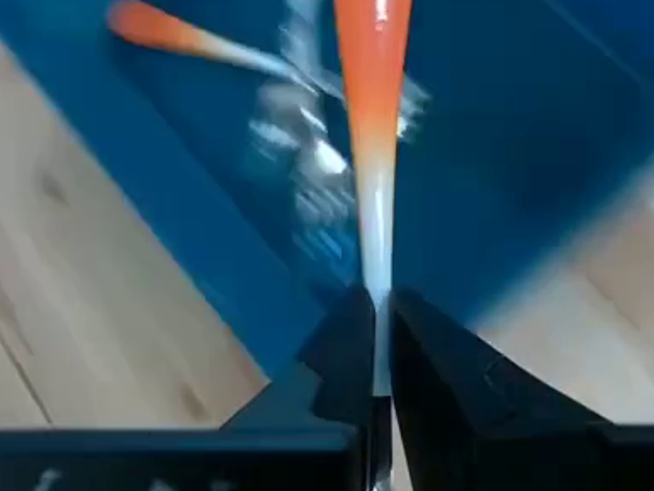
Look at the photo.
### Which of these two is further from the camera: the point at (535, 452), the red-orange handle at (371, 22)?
the red-orange handle at (371, 22)

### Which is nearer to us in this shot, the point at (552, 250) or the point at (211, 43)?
the point at (552, 250)

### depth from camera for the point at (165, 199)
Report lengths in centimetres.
24.1 centimeters

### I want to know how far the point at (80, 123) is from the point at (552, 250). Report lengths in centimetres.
21.1 centimeters

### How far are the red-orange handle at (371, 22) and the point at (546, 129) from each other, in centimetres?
14.7 centimeters

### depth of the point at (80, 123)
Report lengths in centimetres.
24.2 centimeters

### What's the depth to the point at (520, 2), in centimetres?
23.1 centimeters

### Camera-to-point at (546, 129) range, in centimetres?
22.9 centimeters

